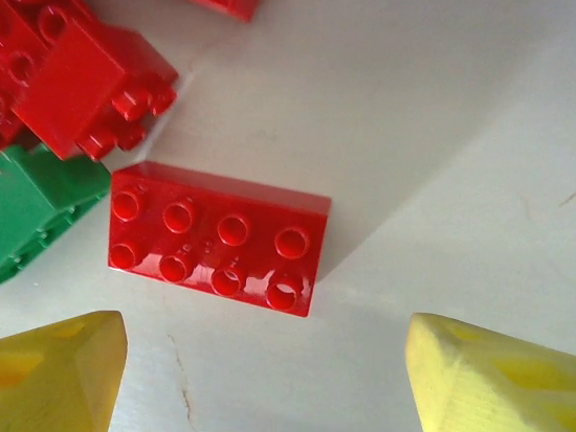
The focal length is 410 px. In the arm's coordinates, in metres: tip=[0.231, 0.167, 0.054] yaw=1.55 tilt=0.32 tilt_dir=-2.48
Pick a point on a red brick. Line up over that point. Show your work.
Red brick: at (217, 237)
Where the gripper would land: (281, 293)
Gap right in the image: about -0.019 m
Gap up in the image: about 0.014 m
Image right, in the arm's axes = (cos(yaw), sin(yaw)) = (cos(1.55), sin(1.55)) = (0.021, 1.000)
Image up, in the arm's axes = (-sin(yaw), cos(yaw)) = (-1.000, 0.021)
Move = gap right * image right + gap up * image up = -0.019 * (0.021, 1.000) + 0.014 * (-1.000, 0.021) = (-0.014, -0.019) m
New position = tip + move = (0.231, 0.167) + (-0.014, -0.019) = (0.217, 0.148) m
Distance to move = sqrt((-0.014)^2 + (-0.019)^2) = 0.024 m
Lined up before the move (within 0.02 m)? 0.024 >= 0.02, so no
